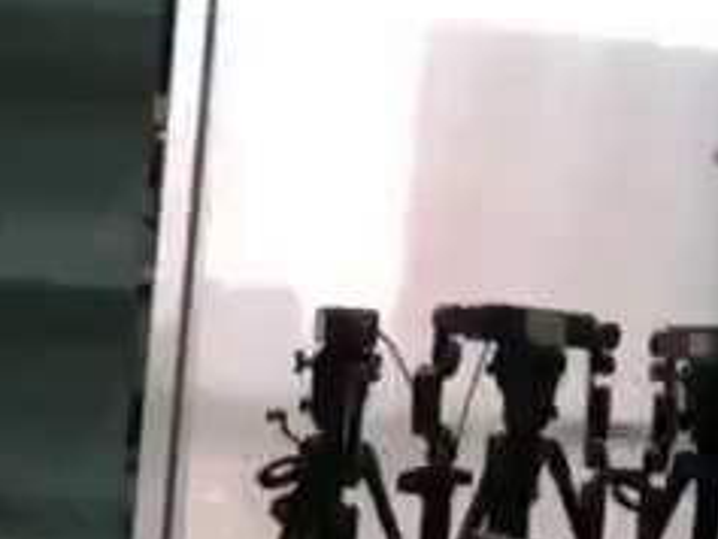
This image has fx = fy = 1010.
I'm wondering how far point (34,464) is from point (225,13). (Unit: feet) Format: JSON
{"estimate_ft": 2.7}
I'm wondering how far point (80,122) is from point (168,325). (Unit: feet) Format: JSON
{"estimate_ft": 1.9}
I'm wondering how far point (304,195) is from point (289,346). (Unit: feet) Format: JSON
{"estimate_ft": 0.9}
